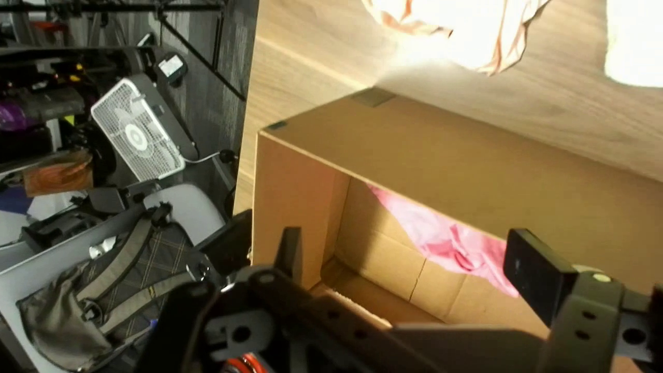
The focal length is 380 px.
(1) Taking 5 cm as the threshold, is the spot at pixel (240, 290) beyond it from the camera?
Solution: Yep.
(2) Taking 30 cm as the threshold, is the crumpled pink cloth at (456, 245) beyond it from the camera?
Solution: Yep.
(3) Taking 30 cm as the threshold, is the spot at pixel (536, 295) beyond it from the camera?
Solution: Nope.
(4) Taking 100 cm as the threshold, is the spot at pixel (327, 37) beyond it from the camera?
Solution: Nope.
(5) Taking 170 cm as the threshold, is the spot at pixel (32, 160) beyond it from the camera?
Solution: Yep.
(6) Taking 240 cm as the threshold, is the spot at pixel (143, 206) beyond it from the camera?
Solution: Nope.
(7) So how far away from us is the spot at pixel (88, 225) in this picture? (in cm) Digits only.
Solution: 197.8
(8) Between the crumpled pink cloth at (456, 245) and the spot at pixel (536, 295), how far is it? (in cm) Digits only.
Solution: 42.2
